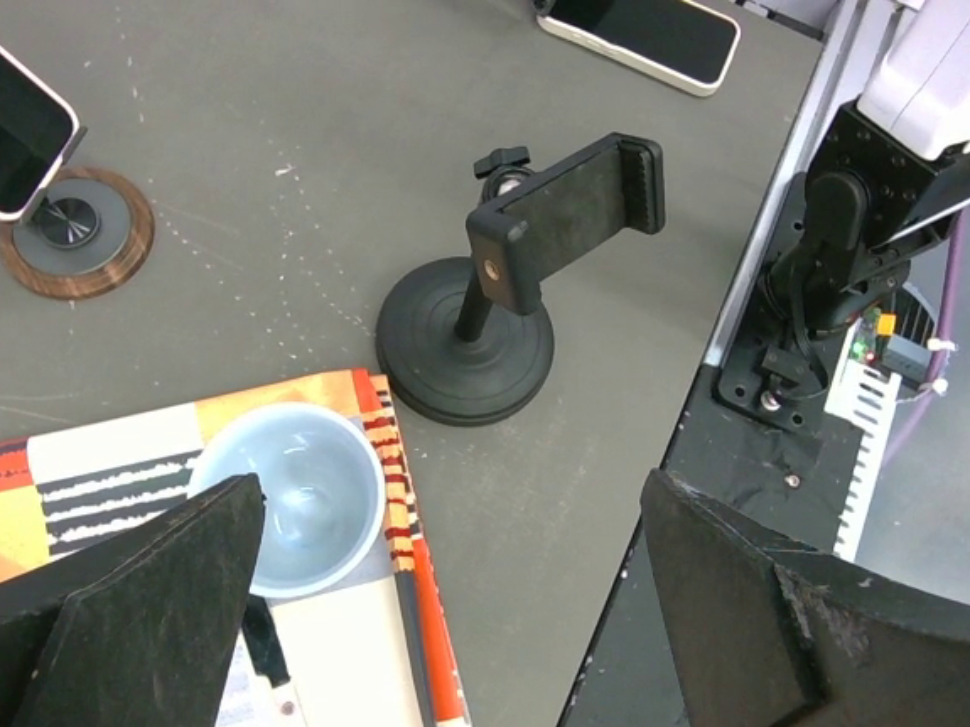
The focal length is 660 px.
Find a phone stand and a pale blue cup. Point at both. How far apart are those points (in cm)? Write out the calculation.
Phone stand: pixel (83, 243), depth ≈ 40.8 cm
Pale blue cup: pixel (314, 463), depth ≈ 33.8 cm
Gap in the image plane ≈ 20.6 cm
Depth gap = 40.8 - 33.8 = 7.0 cm
Distance = √(gap in the image plane² + depth gap²) = √(20.6² + 7.0²) = 21.8 cm
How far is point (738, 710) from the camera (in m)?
0.098
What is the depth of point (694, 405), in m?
0.425
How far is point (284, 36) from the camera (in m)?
0.485
